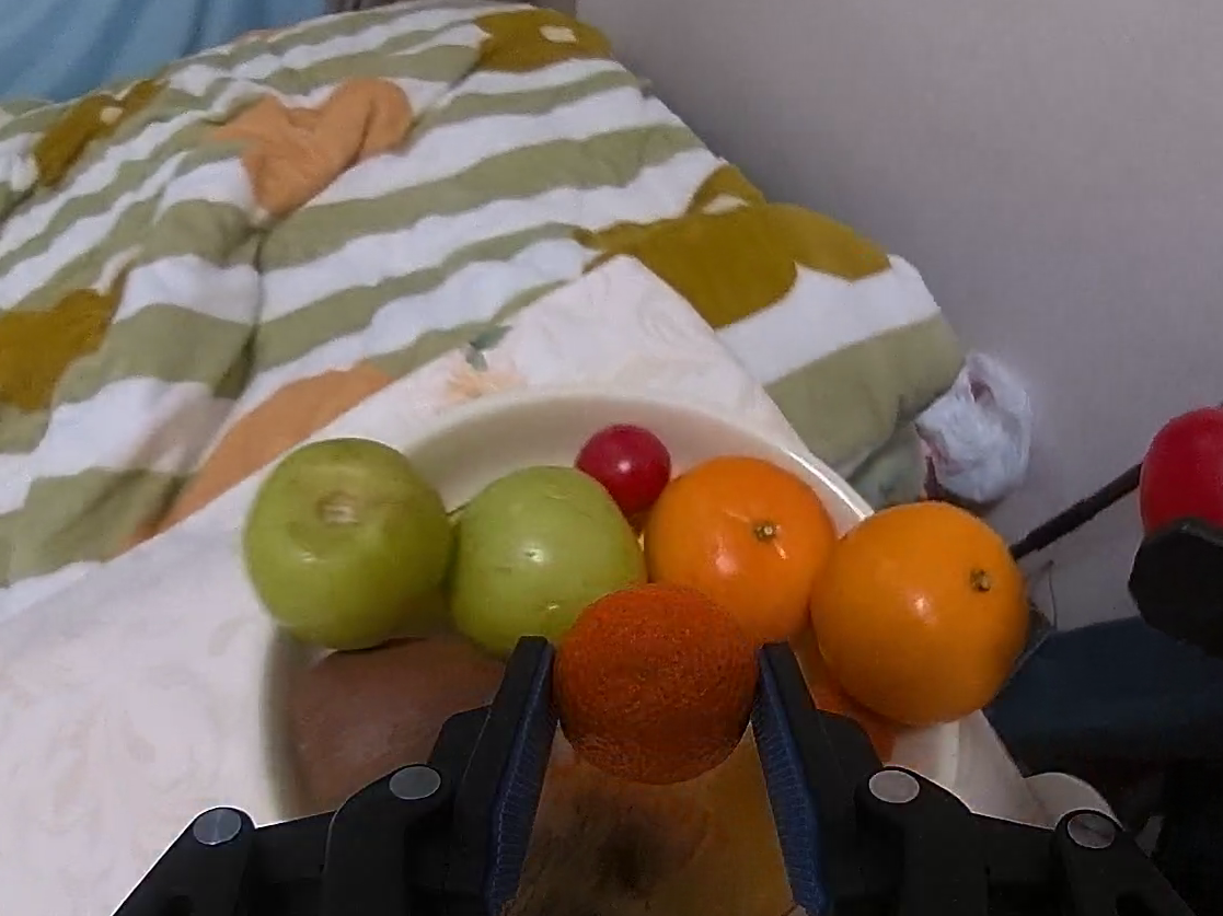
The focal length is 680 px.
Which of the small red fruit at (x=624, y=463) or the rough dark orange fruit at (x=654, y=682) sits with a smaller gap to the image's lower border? the rough dark orange fruit
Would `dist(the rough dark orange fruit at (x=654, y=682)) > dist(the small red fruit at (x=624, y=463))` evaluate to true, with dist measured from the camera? no
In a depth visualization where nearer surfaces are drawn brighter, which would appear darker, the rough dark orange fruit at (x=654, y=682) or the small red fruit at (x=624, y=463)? the small red fruit
